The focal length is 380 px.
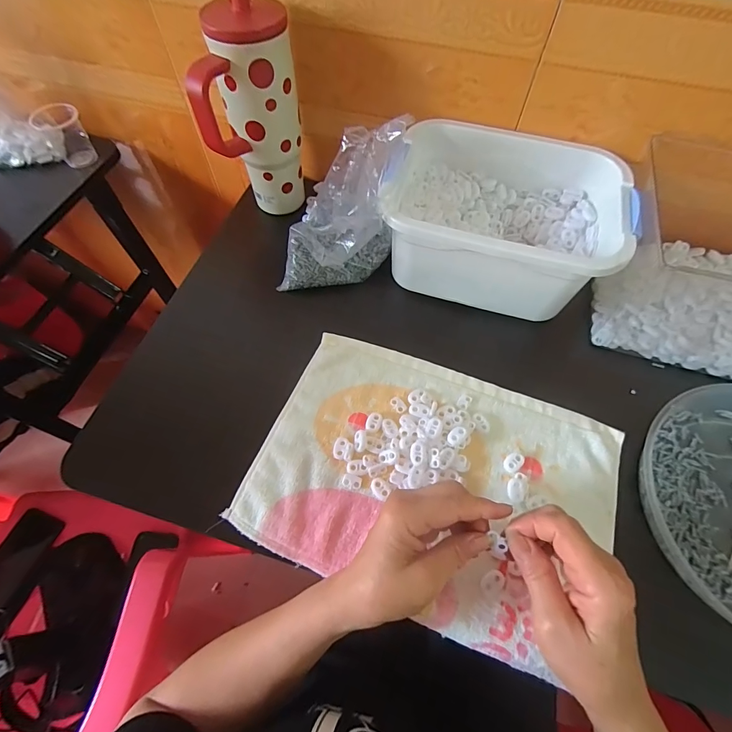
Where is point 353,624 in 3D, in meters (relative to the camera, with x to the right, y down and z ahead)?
(-0.009, 0.184, 0.270)

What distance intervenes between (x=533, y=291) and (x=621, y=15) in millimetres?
252

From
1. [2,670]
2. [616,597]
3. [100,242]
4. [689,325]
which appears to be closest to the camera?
[616,597]

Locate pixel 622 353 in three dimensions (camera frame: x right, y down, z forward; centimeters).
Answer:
(29.9, -1.5, 44.1)

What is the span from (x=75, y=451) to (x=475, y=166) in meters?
0.562

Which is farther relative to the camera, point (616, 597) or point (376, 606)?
point (376, 606)

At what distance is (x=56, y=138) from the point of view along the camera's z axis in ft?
2.006

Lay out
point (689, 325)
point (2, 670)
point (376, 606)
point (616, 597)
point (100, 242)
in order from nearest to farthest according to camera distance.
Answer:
point (616, 597) < point (376, 606) < point (689, 325) < point (2, 670) < point (100, 242)

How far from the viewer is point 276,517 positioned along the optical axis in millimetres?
349

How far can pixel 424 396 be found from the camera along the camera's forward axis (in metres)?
0.403

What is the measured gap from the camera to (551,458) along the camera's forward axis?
381mm

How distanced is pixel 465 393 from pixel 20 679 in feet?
2.956

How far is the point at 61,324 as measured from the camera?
43.46 inches

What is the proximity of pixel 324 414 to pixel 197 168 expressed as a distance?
1.727 feet

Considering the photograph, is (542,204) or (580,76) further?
(542,204)

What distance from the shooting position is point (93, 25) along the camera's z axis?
1.658 ft

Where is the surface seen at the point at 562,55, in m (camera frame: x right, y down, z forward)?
(0.197, -0.311, 0.380)

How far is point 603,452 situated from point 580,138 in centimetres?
35.5

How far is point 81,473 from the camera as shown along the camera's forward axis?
404mm

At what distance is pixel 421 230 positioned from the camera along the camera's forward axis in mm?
375

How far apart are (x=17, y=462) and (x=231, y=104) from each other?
145.8 centimetres

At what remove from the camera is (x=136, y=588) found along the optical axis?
0.548m

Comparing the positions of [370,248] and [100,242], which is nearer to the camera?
[370,248]
